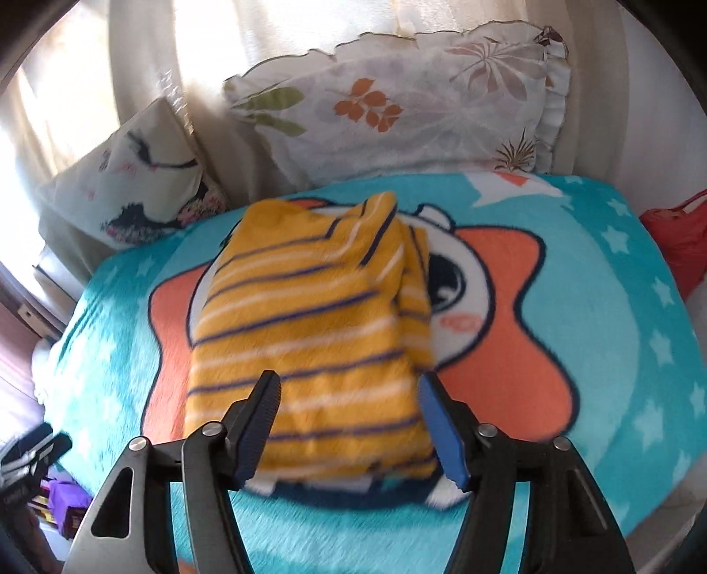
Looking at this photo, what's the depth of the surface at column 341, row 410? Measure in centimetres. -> Depth: 15.8 cm.
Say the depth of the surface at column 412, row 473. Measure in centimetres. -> Depth: 15.7 cm.
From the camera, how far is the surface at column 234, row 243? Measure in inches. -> Approximately 10.7 in.
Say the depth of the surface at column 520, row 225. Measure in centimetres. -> The surface at column 520, row 225 sits about 27.9 cm away.
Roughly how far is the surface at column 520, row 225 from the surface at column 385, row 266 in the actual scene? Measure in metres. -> Approximately 0.205 m.
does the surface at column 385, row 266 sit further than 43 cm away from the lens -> No
